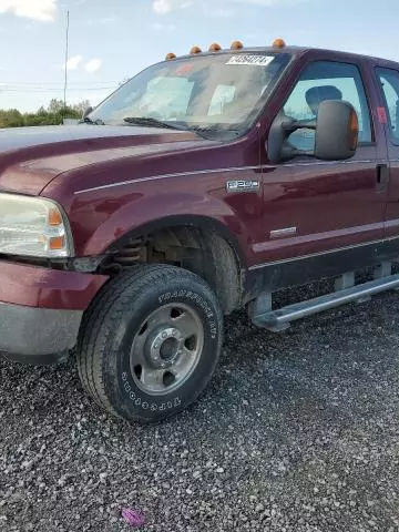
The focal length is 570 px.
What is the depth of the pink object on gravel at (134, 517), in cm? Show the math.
Edges: (121, 513), (145, 522)
Real size ≈ 10.5 cm
Size in the image = √((145 - 121)² + (522 - 513)²) = 26 px
Distance from the camera = focal length × real size / size in the image = 570 × 10.5 / 26 = 230.2 cm
